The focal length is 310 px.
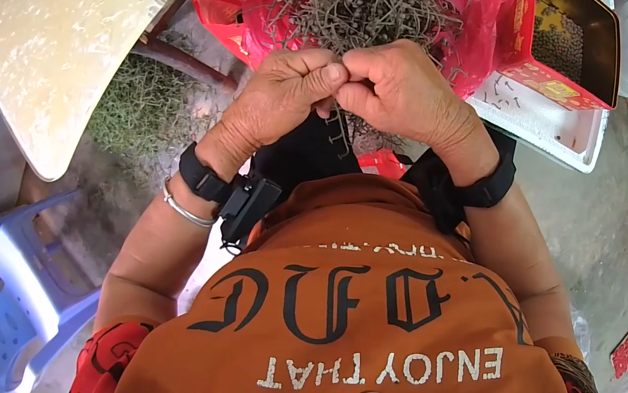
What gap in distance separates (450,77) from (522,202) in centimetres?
20.2

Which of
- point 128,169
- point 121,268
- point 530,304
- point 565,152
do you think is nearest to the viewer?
point 530,304

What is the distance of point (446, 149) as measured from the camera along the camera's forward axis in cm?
22.6

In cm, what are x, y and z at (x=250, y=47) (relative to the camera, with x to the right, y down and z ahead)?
(-8.8, -21.1, 38.6)

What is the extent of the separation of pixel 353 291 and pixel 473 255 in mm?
161

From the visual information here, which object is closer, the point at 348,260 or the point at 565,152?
the point at 348,260

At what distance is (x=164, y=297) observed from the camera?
254 millimetres

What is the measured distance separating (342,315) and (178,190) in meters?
0.180

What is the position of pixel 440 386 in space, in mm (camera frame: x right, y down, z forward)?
(70, 102, 132)

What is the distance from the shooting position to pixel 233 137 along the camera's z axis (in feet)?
0.814

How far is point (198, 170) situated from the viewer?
0.832 ft

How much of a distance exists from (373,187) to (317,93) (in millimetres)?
152

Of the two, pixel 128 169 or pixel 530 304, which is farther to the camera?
pixel 128 169

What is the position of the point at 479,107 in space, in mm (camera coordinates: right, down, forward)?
(234, -132, 376)

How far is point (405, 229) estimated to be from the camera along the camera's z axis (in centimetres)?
26.9

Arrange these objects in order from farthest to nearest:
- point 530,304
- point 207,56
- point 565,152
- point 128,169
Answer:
point 128,169
point 207,56
point 565,152
point 530,304

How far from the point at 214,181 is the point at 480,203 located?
0.232m

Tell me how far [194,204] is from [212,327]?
5.15 inches

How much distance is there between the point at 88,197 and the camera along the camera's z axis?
1.030 metres

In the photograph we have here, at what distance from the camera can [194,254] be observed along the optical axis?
0.284m

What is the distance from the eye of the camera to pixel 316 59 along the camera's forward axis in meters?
0.230

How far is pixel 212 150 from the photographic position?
0.250 meters

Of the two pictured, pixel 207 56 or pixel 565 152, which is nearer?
pixel 565 152
